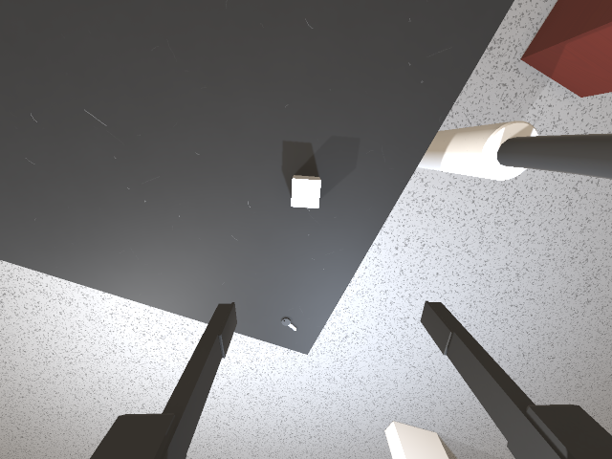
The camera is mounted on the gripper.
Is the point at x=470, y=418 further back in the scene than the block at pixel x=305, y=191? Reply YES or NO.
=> YES.
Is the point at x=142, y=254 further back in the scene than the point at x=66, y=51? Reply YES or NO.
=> YES.
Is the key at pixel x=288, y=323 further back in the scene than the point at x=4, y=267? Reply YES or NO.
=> NO.
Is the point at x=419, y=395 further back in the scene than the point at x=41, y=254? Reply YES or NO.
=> YES.
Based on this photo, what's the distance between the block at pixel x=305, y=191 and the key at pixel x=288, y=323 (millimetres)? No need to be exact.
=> Roughly 304 millimeters.
